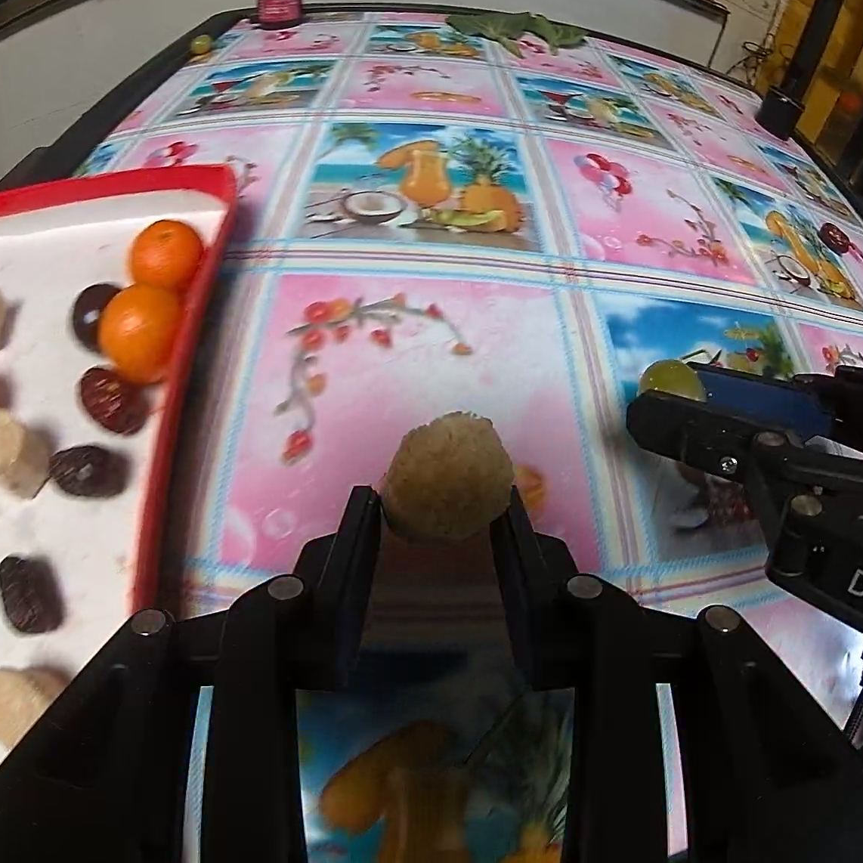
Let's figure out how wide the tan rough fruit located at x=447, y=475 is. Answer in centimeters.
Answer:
Somewhere near 3.1 cm.
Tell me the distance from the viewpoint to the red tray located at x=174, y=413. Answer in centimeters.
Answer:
13.2 cm.
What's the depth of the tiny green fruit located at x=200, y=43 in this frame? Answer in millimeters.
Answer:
About 372 mm.
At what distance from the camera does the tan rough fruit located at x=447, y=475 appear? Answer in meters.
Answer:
Approximately 0.099 m.
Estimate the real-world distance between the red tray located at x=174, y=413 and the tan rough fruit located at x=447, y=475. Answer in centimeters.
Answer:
That's roughly 9.3 cm.
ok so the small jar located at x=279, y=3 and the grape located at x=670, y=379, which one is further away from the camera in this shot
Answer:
The small jar, by depth.
